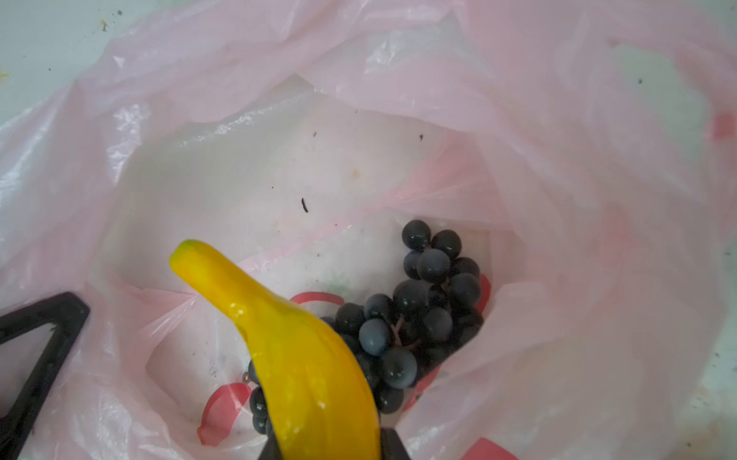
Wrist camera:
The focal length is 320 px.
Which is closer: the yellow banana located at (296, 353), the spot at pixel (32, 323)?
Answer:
the yellow banana located at (296, 353)
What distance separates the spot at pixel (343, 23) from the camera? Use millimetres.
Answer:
145 mm
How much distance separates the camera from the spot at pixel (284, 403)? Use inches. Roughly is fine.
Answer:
3 in
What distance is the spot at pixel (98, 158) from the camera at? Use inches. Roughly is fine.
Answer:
5 in
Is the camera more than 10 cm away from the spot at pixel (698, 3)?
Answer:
yes
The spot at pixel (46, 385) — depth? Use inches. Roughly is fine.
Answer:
5 in
